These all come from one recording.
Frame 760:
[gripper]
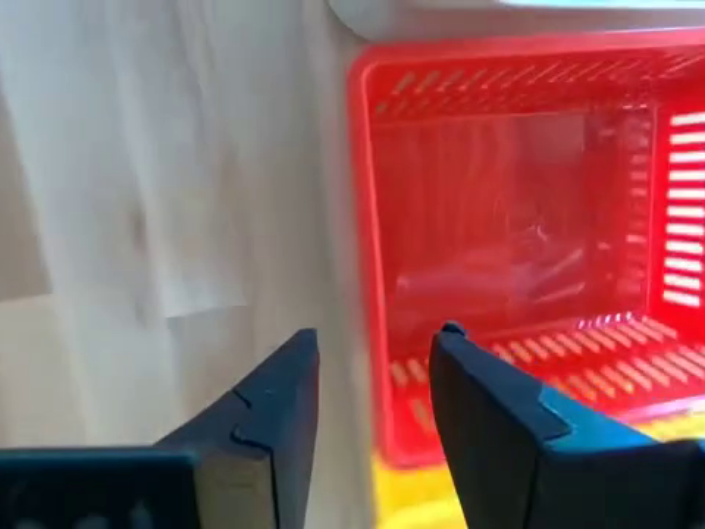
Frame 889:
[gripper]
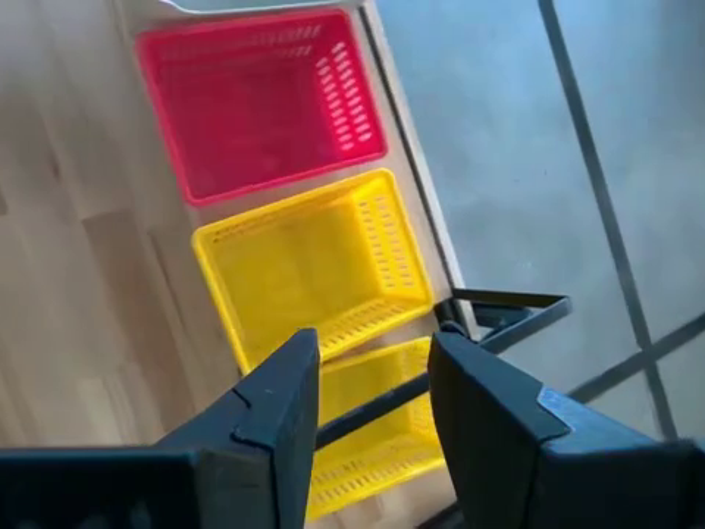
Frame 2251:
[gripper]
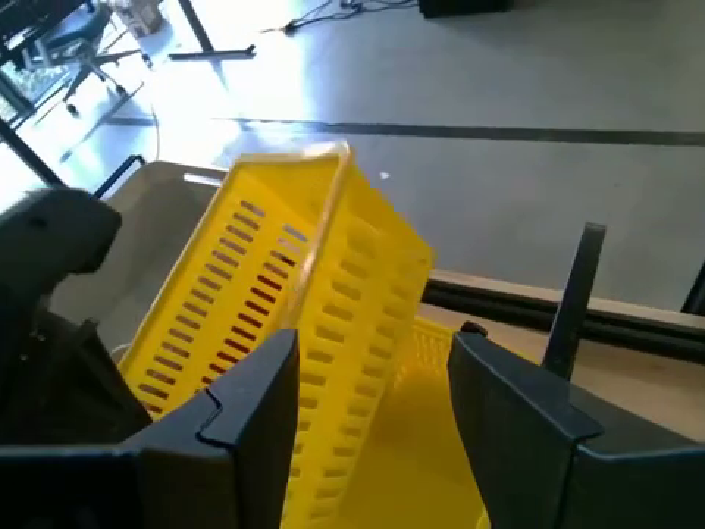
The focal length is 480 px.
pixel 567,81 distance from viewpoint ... 77.7 inches
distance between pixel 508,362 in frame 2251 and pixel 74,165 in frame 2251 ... 129.4 inches
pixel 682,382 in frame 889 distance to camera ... 74.7 inches
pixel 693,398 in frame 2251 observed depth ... 14.0 inches
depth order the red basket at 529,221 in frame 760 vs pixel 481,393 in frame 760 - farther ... The red basket at 529,221 in frame 760
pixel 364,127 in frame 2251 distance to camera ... 85.4 inches
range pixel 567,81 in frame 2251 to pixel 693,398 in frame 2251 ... 75.9 inches
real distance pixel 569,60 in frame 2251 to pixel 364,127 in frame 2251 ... 35.7 inches
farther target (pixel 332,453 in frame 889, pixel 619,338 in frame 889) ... Pixel 619,338 in frame 889
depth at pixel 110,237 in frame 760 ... 7.7 inches
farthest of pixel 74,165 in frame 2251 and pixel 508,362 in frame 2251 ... Pixel 74,165 in frame 2251
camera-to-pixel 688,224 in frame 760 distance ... 9.0 inches
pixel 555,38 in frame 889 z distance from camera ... 66.9 inches
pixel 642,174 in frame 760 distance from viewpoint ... 9.3 inches
